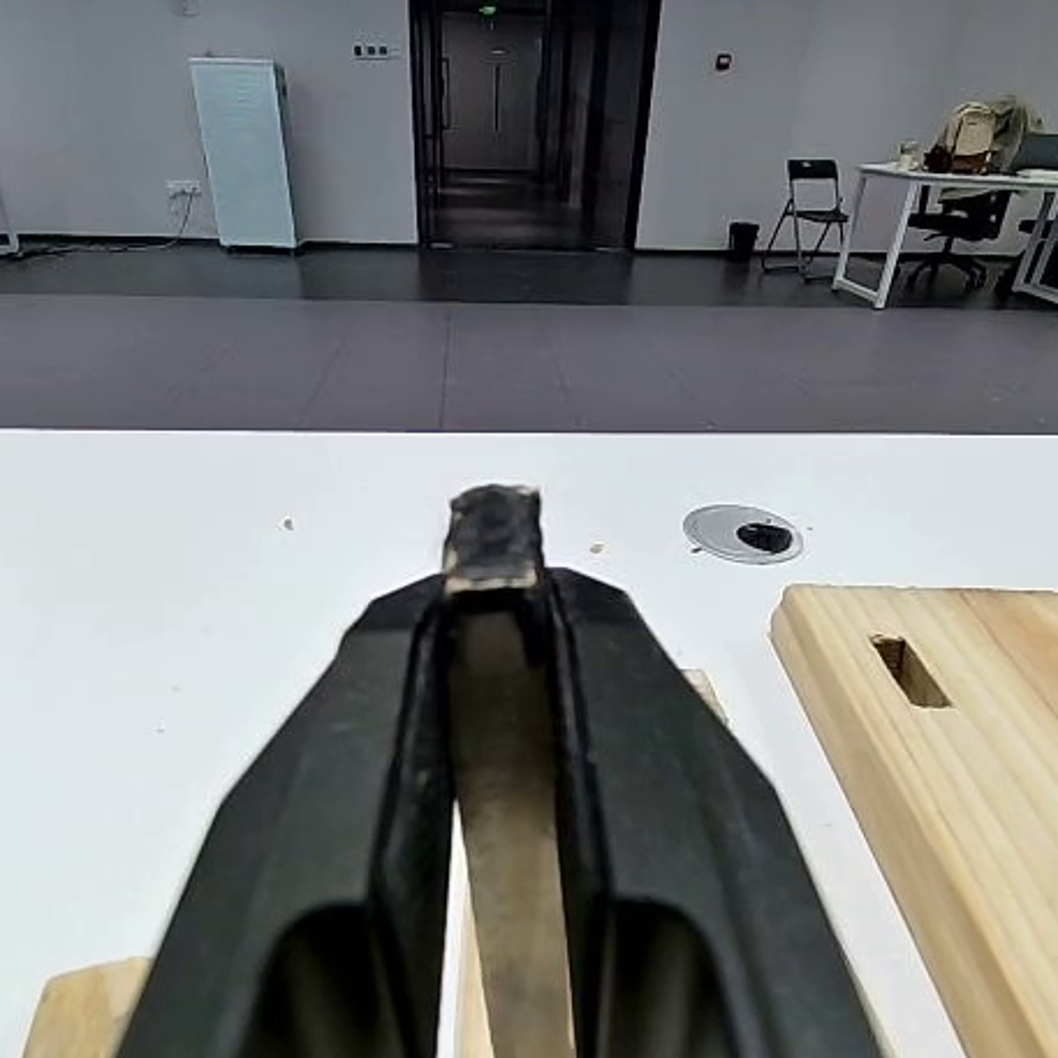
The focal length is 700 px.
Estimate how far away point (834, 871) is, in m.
0.189
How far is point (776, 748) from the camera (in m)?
0.225
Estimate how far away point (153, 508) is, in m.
0.333
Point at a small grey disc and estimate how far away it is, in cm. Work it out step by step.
Position in the image: (746, 535)
Edges: (683, 525), (802, 542)
Apparent size = √((802 − 683)² + (542 − 525)²) = 120 px
Actual size ≈ 5.8 cm
Distance from the camera = focal length × actual size ÷ apparent size = 700 × 5.8 ÷ 120 = 33.8 cm
